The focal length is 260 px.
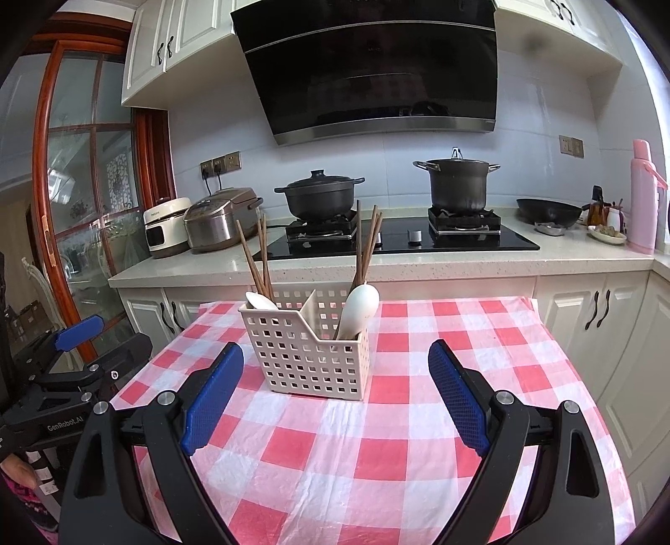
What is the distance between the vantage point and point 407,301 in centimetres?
57.7

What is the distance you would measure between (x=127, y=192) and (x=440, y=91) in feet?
5.34

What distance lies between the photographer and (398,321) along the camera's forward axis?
0.50 m

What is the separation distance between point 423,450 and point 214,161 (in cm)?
140.1

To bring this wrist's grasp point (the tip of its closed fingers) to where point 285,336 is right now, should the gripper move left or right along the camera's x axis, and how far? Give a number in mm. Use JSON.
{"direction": "left", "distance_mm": 63}

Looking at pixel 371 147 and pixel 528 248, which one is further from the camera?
pixel 371 147

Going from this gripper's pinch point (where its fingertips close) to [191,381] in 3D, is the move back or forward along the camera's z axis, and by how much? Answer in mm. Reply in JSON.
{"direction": "back", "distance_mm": 45}

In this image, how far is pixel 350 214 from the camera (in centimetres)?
84.7

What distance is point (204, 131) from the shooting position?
108.0 centimetres

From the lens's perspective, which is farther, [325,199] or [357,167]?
[357,167]

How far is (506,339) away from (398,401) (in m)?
0.24

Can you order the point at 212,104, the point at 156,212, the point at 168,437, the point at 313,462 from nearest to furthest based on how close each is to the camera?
1. the point at 168,437
2. the point at 313,462
3. the point at 156,212
4. the point at 212,104

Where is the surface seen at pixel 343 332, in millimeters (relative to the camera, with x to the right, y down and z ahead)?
(8, 65, 303)

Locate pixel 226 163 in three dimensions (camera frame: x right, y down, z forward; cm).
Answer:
(-55.2, -57.1, 112.5)

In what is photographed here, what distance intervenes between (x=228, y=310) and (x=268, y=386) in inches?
13.26

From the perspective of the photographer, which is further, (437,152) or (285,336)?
(437,152)

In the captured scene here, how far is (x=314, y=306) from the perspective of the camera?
0.35 m

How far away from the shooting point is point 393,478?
20.8 cm

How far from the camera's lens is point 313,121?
0.88 m

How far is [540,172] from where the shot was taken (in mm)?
843

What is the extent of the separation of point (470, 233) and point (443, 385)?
0.70 metres

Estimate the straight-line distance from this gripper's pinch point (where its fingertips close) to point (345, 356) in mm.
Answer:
176

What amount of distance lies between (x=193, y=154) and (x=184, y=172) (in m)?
0.12

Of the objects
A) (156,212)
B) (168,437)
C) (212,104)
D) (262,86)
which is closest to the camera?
(168,437)

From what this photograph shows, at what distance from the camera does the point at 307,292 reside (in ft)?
1.19

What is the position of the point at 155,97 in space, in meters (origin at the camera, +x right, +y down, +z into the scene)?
(-0.940, -0.931, 0.845)

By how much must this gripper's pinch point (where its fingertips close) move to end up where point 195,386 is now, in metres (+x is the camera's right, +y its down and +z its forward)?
(-0.055, 0.005, -0.047)
